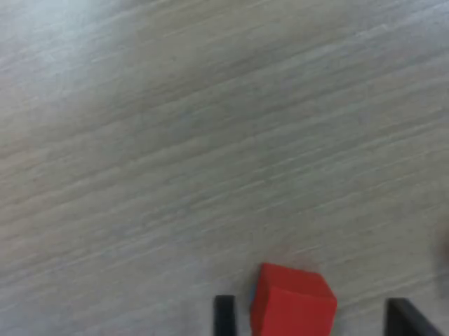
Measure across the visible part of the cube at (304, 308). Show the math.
Actual size ≈ 3.2 cm
Edge pixels: (254, 298), (334, 314)
Size in pixels = √((334 - 254)² + (314 - 298)²) = 82 px
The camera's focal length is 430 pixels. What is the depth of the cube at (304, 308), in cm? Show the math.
Depth = focal length · actual size / size in pixels = 430 · 3.2 / 82 = 16.8 cm
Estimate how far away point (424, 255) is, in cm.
18.1
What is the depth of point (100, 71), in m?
0.167
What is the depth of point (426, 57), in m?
0.168
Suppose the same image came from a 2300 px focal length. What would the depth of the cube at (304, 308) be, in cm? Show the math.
Depth = focal length · actual size / size in pixels = 2300 · 3.2 / 82 = 89.8 cm
